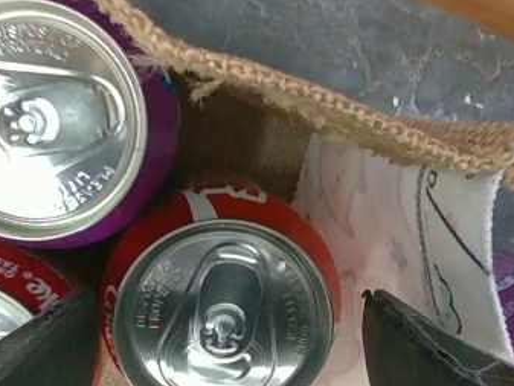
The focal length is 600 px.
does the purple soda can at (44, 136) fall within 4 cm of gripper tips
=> nope
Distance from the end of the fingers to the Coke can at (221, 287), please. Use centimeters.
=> 1.0 cm
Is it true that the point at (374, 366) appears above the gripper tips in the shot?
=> nope
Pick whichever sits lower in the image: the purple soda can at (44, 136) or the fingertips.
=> the fingertips
